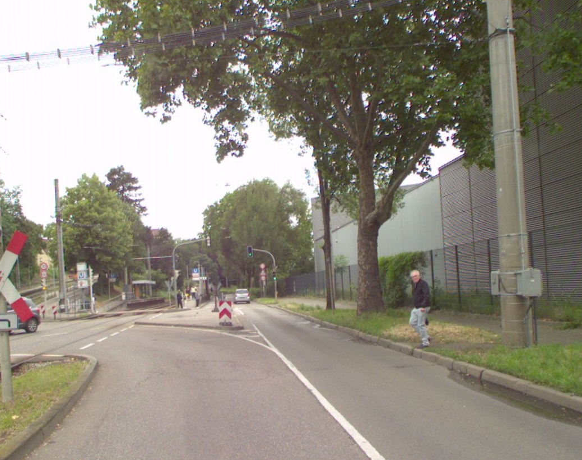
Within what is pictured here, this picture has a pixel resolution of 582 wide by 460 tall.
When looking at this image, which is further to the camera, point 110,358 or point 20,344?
point 20,344

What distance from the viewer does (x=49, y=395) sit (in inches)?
265

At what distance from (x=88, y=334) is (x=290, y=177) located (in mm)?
58650

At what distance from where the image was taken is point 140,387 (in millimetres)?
8209

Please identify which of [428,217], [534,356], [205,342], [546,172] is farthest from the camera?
[428,217]

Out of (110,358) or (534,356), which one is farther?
(110,358)

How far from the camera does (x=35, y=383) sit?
7.68 metres

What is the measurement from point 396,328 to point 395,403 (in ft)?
29.8

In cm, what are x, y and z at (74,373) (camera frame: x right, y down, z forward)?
(-376, 243, 875)

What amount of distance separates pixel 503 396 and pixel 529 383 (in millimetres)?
465

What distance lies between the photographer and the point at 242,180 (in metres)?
76.9

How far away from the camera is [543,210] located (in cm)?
2156

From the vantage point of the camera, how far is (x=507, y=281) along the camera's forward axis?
1119 centimetres

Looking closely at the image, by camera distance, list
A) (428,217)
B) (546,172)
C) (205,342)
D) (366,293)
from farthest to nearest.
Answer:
1. (428,217)
2. (546,172)
3. (366,293)
4. (205,342)

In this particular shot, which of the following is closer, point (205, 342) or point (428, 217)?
point (205, 342)

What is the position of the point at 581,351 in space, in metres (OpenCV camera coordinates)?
(4.79, 2.07, 9.85)

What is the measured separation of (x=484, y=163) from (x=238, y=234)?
176 feet

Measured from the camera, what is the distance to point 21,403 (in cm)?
645

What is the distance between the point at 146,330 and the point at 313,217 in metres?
51.9

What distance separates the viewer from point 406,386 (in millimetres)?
8555

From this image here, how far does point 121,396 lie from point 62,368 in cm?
285

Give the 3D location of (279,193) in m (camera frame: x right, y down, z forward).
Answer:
(-2.18, -4.79, 75.18)

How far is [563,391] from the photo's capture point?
7.58 m
